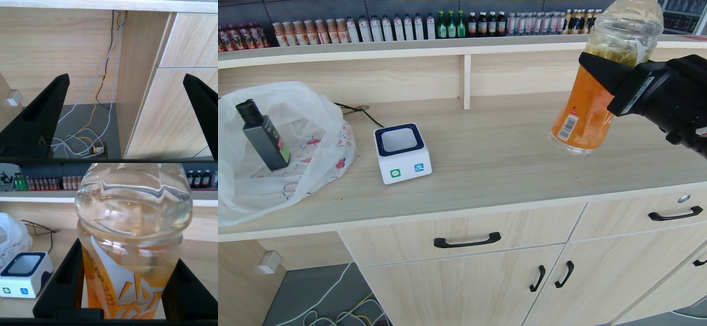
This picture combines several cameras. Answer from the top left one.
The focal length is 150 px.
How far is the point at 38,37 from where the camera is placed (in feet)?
2.562

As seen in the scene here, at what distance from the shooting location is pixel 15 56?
0.852 metres

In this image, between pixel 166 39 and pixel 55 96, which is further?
pixel 166 39

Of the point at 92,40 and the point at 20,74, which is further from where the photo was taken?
the point at 20,74

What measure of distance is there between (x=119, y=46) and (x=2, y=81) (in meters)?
0.719

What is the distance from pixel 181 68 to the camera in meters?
0.370

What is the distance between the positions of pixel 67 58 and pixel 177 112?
0.650 m

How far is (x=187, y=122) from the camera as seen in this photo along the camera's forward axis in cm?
54.9

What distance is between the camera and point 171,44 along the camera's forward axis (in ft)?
1.032

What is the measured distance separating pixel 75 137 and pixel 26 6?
91.4 cm

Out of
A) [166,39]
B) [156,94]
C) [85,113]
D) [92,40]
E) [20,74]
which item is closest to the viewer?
[166,39]

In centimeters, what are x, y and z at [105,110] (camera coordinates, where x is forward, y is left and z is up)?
(113.1, 3.1, -22.5)

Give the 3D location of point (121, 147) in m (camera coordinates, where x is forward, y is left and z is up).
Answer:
(0.877, -0.075, -0.395)

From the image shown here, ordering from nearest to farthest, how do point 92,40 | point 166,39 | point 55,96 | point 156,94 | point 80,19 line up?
point 55,96
point 166,39
point 156,94
point 80,19
point 92,40

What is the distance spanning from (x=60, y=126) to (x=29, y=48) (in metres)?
0.558

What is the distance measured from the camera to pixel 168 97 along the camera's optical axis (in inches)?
17.44

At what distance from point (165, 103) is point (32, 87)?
0.890 meters

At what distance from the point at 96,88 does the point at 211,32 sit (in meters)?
0.830

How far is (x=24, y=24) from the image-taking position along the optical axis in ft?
2.402

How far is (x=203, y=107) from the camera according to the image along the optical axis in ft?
0.318

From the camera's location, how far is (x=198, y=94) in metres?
0.102

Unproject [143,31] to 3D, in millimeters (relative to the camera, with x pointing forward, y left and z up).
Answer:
(436, -100, 145)

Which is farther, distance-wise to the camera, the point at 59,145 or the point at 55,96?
the point at 59,145
